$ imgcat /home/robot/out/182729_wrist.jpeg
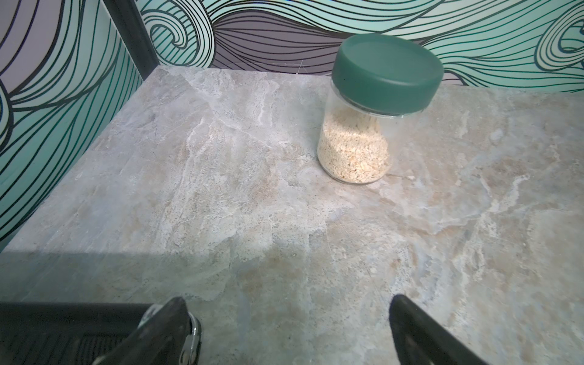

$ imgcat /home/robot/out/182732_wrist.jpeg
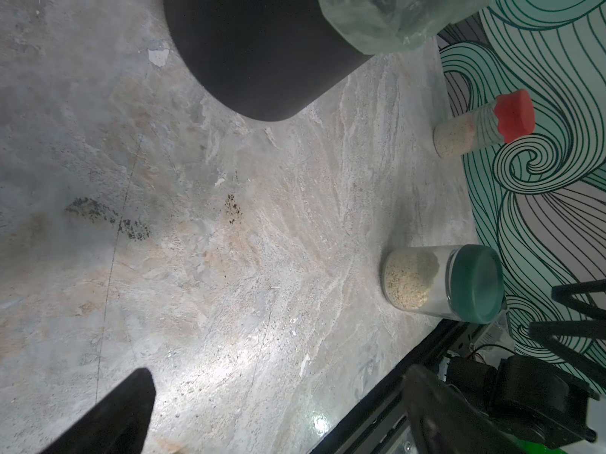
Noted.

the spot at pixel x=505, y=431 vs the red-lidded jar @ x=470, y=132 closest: The spot at pixel x=505, y=431
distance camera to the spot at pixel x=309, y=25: 16.0 cm
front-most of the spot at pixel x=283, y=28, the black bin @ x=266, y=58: The spot at pixel x=283, y=28
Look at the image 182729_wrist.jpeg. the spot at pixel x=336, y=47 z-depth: 35.7 cm
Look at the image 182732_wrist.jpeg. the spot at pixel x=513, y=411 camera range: 34.1 cm
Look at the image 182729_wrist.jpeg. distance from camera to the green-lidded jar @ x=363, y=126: 17.1 cm
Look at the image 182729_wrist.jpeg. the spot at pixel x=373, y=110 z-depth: 15.4 cm
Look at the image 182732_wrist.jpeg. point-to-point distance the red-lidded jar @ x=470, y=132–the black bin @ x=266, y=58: 41.0 cm
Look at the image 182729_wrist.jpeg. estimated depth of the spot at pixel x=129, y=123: 28.1 cm
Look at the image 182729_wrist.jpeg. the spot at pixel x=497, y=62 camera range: 35.7 cm
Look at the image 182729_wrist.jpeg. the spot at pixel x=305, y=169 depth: 24.0 cm
